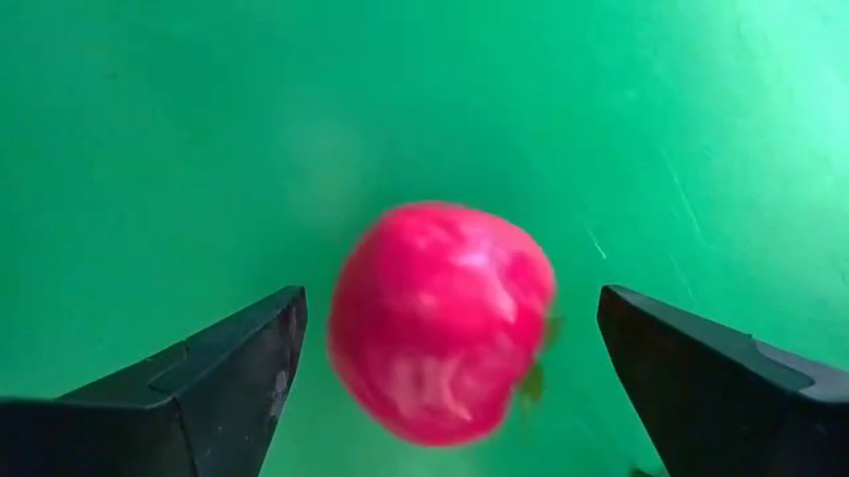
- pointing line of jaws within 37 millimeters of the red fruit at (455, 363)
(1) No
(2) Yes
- 2
